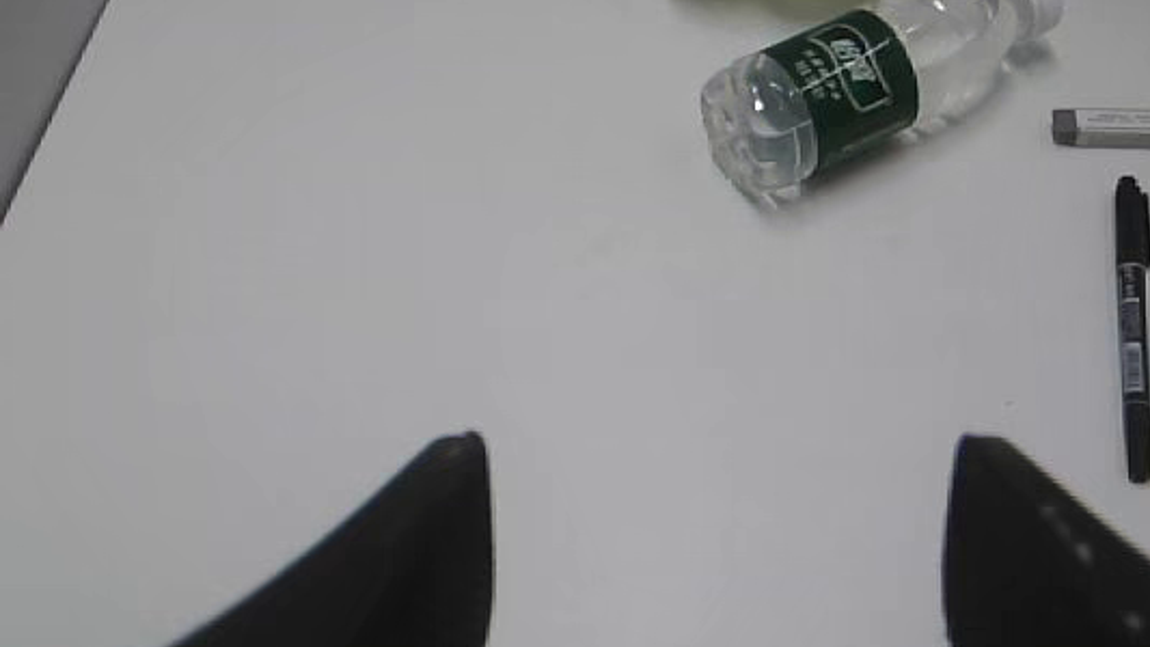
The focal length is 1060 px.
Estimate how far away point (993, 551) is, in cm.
10.2
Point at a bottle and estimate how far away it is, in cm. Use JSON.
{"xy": [909, 61], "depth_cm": 44.8}
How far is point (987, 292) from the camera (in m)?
0.425
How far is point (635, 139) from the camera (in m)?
0.497
